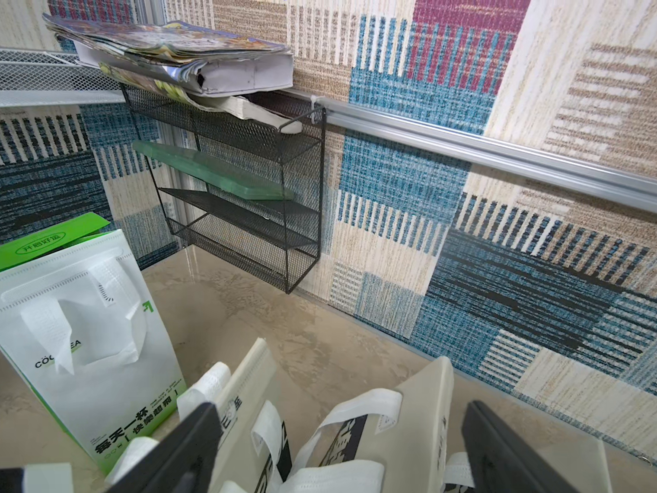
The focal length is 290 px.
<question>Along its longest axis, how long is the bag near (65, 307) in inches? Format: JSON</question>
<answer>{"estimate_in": 11}</answer>
